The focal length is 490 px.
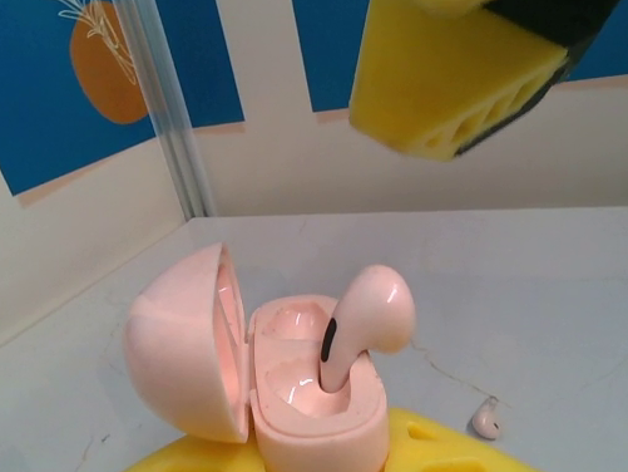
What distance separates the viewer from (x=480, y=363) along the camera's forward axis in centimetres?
33.8

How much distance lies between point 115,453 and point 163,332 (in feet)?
1.027

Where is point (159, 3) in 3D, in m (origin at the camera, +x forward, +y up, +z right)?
(0.707, 0.328, -0.218)

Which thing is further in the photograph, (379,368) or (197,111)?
(197,111)

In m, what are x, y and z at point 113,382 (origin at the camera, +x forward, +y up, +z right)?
(0.406, -0.121, -0.167)

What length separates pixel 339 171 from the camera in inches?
27.57

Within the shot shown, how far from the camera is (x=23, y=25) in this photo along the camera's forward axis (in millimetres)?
575

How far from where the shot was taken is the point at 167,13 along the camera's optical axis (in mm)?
709

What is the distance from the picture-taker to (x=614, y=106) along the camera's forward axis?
0.534 metres

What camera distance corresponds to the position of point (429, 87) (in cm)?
10.5

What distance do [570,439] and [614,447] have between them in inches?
0.83

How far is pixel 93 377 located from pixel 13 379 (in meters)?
0.083

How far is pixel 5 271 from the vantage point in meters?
0.545

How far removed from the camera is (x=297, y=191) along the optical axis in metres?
0.741

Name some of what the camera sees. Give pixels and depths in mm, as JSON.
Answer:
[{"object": "case", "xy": [310, 439], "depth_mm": 66}]

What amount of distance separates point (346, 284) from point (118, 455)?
0.247 metres

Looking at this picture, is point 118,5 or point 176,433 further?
point 118,5

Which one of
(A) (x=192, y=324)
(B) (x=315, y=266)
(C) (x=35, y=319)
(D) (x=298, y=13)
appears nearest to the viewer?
(A) (x=192, y=324)
